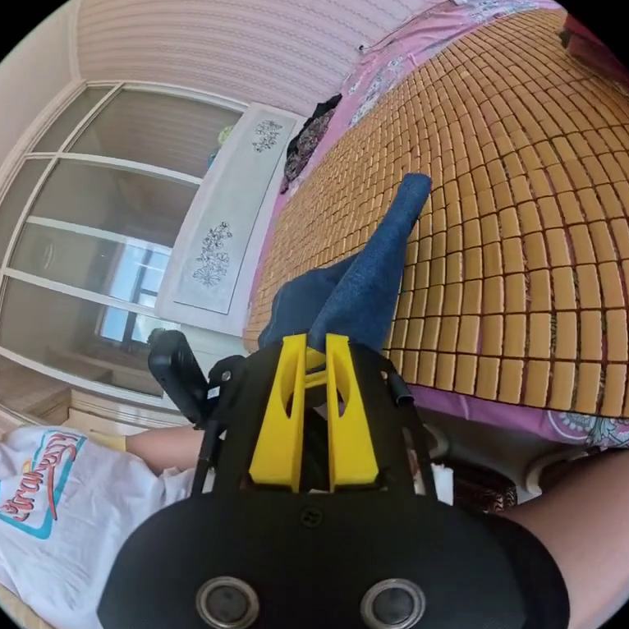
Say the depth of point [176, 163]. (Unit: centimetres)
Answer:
146.4 cm
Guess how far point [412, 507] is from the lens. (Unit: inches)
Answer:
1.6 in
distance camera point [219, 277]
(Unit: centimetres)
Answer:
139.9 cm
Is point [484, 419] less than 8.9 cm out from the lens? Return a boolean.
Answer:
false
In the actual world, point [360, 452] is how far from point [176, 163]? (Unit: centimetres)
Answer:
220.0 cm
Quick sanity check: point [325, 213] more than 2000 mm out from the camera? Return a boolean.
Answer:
false
